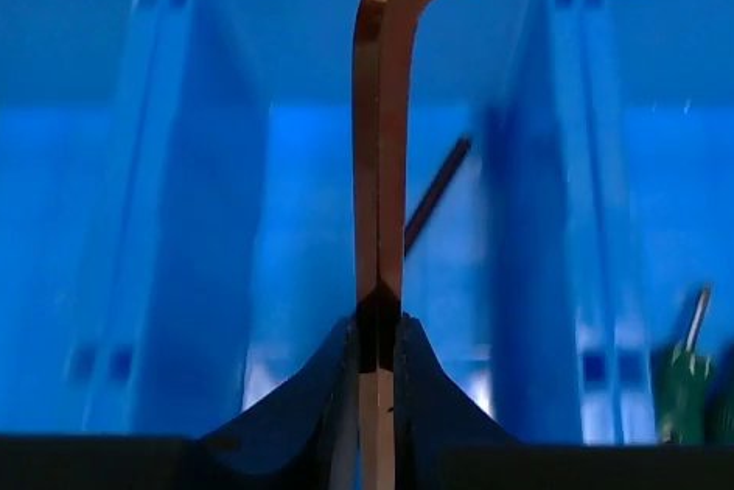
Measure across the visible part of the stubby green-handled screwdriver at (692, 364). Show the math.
Physical size ~ 2.1 cm
Edge pixels: (663, 361), (711, 367)
Apparent size = sqrt((711 - 663)**2 + (367 - 361)**2) = 48 px
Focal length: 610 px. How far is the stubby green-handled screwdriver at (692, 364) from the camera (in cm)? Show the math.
Distance from the camera = focal length * physical size / apparent size = 610 * 2.1 / 48 = 26.7 cm
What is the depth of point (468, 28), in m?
0.27
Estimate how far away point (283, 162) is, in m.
0.32
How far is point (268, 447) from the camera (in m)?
0.07
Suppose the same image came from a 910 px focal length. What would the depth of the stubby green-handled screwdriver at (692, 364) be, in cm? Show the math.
Distance from the camera = focal length * physical size / apparent size = 910 * 2.1 / 48 = 39.8 cm
